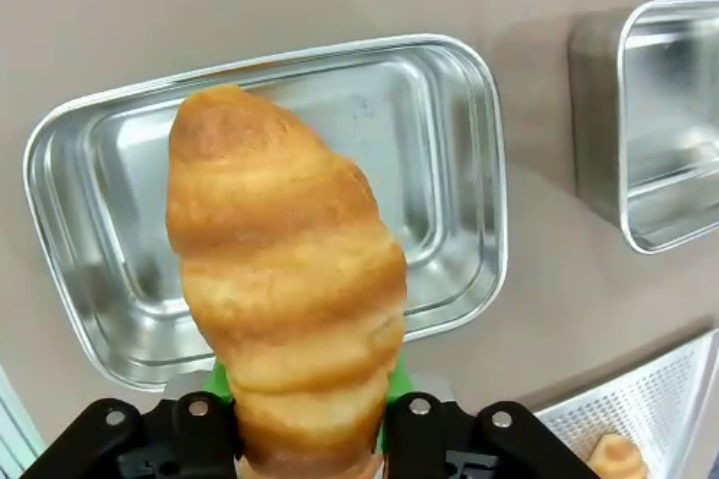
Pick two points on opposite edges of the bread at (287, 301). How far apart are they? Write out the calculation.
Actual size ≈ 4.6 cm
Endpoints: (199, 331), (404, 263)
Size in the image = sqrt((404 - 199)^2 + (331 - 263)^2) = 216 px
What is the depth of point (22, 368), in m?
0.26
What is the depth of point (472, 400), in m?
0.31
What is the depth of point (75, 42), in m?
0.22
